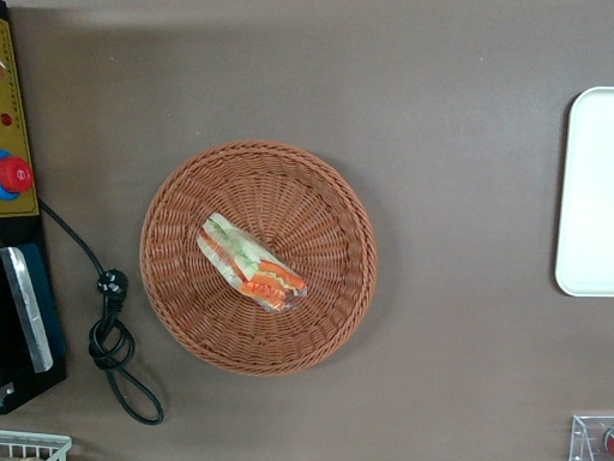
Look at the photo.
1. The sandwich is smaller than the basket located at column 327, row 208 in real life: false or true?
true
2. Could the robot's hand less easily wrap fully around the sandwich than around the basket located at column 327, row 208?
no
